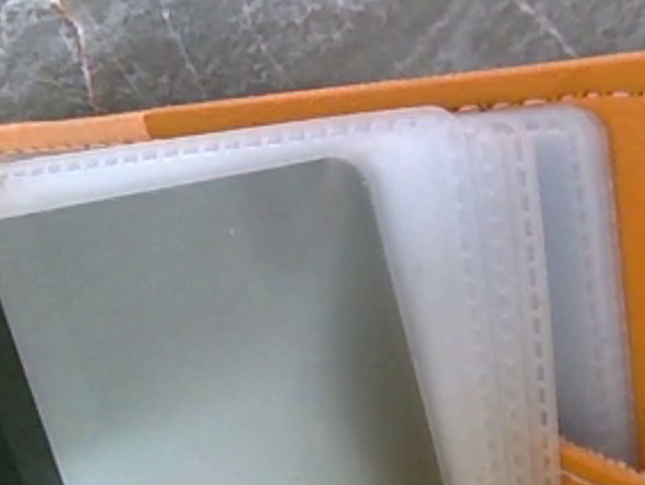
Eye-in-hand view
Question: Distance from camera to the point at <630, 126>: does it exceed 2 inches?
Answer: Yes

Question: Say the depth of the point at <348, 147>.
Answer: 3.1 inches

Question: the camera and the point at <508, 149> less than 2 inches apart?
Answer: No

Question: Determine the distance from the point at <369, 94> to the point at <444, 234>.
Answer: 0.7 inches

